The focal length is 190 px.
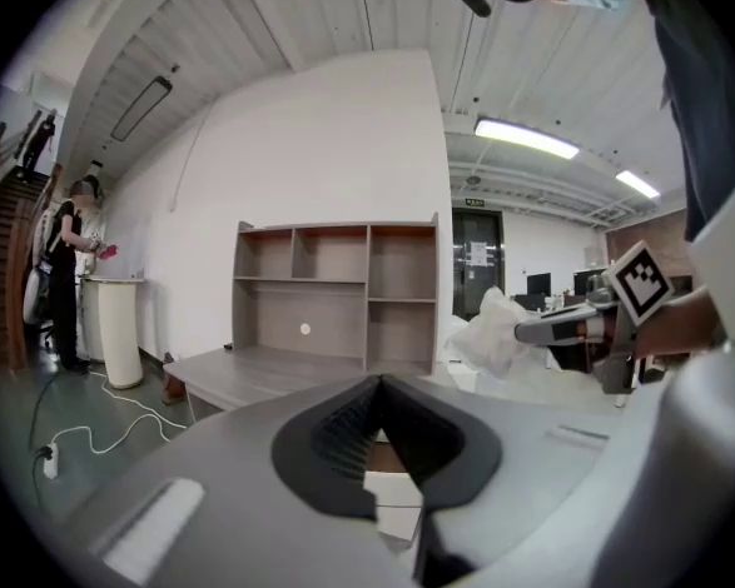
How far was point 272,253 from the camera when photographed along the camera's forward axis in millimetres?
852

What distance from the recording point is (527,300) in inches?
95.46

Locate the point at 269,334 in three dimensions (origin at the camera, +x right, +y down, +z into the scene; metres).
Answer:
(-0.475, 0.201, 0.857)

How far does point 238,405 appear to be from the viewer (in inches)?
15.12

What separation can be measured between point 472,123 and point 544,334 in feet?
7.639

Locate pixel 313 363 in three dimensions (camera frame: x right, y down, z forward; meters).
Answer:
(-0.213, 0.277, 0.715)

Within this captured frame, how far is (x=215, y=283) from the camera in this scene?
0.922 meters

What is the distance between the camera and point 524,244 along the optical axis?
2.815 metres

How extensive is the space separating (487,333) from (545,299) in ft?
9.574

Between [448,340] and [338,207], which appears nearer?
[448,340]

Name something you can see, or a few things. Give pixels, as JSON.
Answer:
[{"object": "open drawer", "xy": [383, 462]}]

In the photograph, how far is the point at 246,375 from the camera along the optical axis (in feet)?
1.777

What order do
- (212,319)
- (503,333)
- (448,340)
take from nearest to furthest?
(503,333) → (448,340) → (212,319)

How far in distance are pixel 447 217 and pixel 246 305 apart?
1.012m

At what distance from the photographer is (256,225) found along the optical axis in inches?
34.65

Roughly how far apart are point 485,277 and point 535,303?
1010 mm

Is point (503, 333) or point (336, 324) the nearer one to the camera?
point (503, 333)

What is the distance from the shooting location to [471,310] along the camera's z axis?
311.7 centimetres
